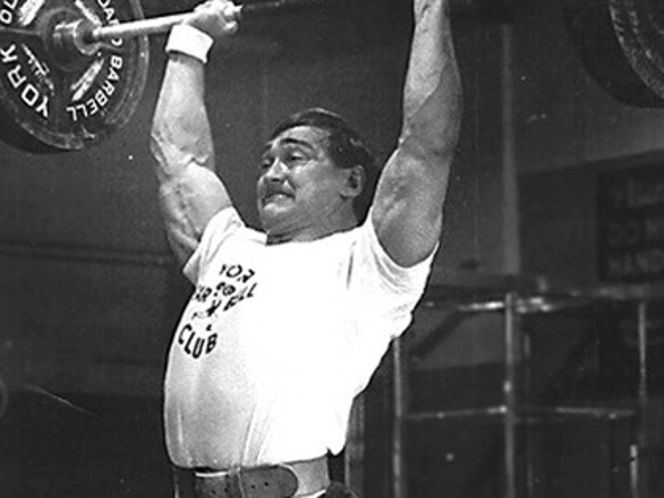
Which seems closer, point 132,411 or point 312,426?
point 312,426

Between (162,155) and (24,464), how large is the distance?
0.91 metres

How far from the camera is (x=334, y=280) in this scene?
13.3 feet

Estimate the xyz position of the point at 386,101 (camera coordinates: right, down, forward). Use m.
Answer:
(0.10, -0.28, 4.47)

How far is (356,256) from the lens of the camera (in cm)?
402

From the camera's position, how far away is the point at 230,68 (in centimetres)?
460

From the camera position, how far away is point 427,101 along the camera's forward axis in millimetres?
3875

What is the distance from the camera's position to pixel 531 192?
177 inches

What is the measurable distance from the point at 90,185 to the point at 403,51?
79 cm

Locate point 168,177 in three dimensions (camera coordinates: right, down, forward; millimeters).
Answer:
(-302, -131, 4405)

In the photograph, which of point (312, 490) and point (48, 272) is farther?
point (48, 272)

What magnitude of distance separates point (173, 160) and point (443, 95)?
2.32 feet

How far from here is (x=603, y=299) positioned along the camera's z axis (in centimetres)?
444

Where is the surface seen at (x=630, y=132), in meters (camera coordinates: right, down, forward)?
(0.55, -0.22, 4.42)

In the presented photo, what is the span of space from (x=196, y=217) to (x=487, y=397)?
2.11ft

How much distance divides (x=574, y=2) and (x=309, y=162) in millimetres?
576

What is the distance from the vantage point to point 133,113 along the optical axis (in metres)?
4.84

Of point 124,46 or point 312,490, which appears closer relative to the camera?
point 312,490

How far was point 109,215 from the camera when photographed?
491 cm

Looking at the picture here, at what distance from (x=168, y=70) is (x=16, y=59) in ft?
1.50

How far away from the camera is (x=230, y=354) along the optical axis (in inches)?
159
